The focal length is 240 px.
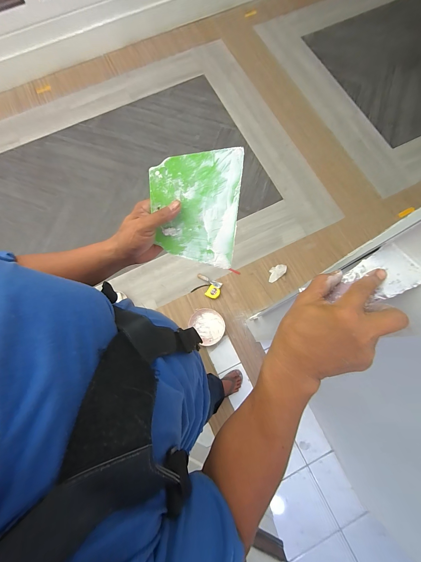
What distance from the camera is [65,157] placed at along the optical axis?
64.60 inches

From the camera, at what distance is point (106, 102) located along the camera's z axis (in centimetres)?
170.3

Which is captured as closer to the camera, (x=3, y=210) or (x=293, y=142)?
(x=3, y=210)

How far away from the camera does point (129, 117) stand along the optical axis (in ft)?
5.67

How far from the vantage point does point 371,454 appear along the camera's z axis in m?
1.16

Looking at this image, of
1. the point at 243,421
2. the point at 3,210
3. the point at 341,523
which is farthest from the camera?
the point at 3,210

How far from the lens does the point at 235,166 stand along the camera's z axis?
1.066 feet

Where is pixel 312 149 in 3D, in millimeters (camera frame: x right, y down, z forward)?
(765, -986, 1767)

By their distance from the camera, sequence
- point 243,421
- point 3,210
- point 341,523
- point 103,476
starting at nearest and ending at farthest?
point 103,476, point 243,421, point 341,523, point 3,210

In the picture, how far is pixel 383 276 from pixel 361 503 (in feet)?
4.87

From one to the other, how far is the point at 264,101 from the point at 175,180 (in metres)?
1.97

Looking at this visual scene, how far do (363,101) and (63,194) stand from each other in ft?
7.33

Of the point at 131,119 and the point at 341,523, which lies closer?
the point at 341,523

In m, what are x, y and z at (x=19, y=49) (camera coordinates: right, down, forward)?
(-1.340, -1.620, 1.648)

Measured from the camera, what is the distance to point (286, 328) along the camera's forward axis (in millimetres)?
264

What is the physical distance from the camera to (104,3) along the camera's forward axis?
161.2 cm

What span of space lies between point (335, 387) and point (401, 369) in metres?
0.35

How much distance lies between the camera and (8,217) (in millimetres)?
1494

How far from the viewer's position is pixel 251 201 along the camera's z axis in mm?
1568

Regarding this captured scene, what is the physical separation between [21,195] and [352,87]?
8.113 feet

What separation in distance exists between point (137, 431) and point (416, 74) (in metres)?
2.68

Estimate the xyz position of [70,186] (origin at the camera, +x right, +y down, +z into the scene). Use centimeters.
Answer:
(-93.1, -62.5, 155.8)
